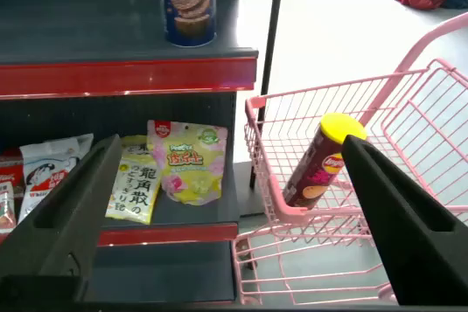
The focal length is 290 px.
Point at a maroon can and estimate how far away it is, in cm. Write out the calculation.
Position in the image: (320, 164)
Edge pixels: (306, 150), (337, 173)
Apparent span = sqrt((337 - 306)**2 + (173 - 150)**2) = 39 px
Actual span ~ 6.2 cm
Depth = focal length * actual span / apparent span = 290 * 6.2 / 39 = 46.1 cm
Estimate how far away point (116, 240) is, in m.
0.667
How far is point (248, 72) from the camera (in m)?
0.362
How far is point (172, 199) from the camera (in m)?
0.700
